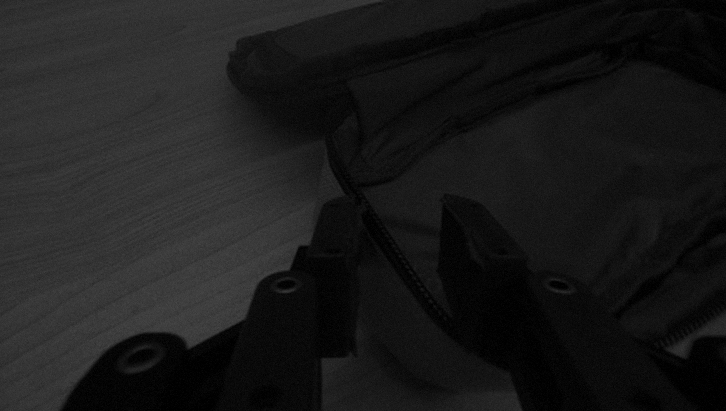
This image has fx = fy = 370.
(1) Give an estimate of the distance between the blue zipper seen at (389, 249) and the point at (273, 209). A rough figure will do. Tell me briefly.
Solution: ~8 cm
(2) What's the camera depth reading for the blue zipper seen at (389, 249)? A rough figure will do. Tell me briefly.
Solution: Around 8 cm.
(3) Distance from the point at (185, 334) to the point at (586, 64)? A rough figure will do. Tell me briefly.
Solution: Looks like 22 cm.
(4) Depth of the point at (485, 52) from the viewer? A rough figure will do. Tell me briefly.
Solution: Approximately 16 cm.
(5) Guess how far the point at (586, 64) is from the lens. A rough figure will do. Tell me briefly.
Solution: Depth: 19 cm.
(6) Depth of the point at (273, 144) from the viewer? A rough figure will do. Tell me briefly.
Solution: Maybe 18 cm.
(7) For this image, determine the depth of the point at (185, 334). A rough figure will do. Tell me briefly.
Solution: Roughly 13 cm.
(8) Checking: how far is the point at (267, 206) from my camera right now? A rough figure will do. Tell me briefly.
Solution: I'd say 16 cm.
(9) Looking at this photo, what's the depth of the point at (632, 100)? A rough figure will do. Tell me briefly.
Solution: Close to 18 cm.
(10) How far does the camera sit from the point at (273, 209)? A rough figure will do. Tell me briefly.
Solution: 15 cm from the camera.
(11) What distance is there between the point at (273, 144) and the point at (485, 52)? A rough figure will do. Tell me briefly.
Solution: approx 10 cm
